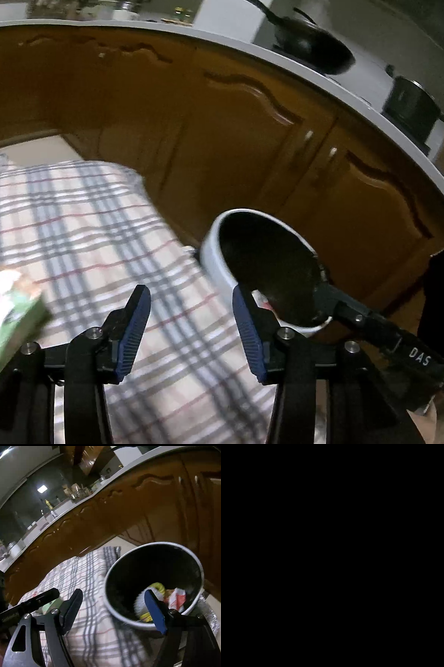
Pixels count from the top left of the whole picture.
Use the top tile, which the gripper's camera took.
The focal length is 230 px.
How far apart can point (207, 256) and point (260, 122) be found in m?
0.45

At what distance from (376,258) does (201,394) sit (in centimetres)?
57.4

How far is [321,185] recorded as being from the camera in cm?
54.7

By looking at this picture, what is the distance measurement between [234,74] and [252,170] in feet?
0.91

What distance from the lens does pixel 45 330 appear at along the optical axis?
13.1 cm

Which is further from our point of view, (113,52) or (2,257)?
(113,52)

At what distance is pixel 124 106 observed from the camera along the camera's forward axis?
0.79 meters

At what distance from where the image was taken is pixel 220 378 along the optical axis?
16.7 cm

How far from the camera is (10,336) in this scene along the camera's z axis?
93 millimetres

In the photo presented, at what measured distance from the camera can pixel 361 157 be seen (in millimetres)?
471

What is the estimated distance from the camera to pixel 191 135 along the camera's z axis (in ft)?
2.26

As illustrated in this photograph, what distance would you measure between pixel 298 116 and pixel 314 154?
10.1 centimetres

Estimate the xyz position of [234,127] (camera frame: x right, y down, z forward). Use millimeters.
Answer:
(41, -259, 609)

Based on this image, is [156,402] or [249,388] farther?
[249,388]

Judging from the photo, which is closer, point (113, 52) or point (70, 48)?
point (113, 52)

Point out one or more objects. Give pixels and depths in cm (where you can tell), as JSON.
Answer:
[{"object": "green carton", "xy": [1, 326], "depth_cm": 9.3}, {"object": "white-rimmed trash bin", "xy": [217, 247], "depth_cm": 24.9}, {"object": "black pan", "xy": [309, 48], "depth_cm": 58.4}, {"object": "plaid cloth", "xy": [69, 225], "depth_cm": 21.7}, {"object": "pot", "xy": [411, 104]}, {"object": "white counter", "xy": [314, 78], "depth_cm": 43.4}]

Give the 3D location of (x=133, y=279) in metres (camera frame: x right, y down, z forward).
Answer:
(-0.084, 0.055, 0.208)

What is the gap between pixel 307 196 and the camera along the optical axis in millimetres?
576
